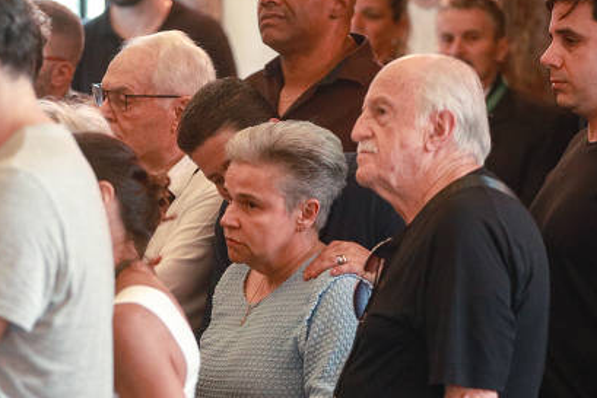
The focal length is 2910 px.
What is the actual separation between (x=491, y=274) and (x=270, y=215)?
43.0 inches

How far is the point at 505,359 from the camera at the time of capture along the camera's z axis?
15.1 ft

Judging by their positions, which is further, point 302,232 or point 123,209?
point 302,232

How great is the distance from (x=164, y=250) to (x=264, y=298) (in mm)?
993

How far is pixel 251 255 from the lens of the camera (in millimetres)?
5627

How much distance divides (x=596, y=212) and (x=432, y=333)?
1194mm

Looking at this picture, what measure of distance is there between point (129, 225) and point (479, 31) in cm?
608

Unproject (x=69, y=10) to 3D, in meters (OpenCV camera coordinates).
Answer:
(-0.70, -0.57, 8.87)

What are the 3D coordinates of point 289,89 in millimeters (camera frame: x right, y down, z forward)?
(-23, -293, 7801)

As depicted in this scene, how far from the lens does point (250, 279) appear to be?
5911 millimetres

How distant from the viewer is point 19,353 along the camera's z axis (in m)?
3.48

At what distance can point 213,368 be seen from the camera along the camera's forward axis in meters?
5.57

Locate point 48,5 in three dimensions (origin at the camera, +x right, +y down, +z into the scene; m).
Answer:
(-0.76, -0.59, 8.84)

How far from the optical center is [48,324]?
351cm

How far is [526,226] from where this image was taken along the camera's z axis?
4.73m

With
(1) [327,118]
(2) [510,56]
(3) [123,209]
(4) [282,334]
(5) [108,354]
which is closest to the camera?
(5) [108,354]

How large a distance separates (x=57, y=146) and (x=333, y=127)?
3760 millimetres

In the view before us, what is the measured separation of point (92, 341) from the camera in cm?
364

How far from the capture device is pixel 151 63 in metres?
7.02

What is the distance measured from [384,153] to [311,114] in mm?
2591

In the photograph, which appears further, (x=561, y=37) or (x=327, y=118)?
(x=327, y=118)

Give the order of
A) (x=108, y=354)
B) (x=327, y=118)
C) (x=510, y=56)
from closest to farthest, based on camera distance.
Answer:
(x=108, y=354)
(x=327, y=118)
(x=510, y=56)
